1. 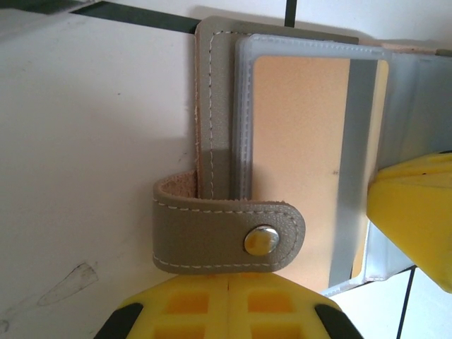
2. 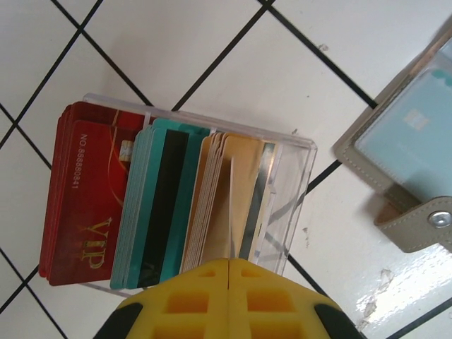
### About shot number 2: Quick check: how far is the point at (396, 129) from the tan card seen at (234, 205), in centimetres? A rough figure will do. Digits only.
10

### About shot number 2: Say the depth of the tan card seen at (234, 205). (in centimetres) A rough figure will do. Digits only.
13

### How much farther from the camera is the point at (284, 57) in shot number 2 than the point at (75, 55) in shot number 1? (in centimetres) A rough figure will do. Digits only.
11

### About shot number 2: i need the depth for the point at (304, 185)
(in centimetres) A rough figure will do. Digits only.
17

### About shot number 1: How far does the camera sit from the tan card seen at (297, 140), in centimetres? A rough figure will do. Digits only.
9

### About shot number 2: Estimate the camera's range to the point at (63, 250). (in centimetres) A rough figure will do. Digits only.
14

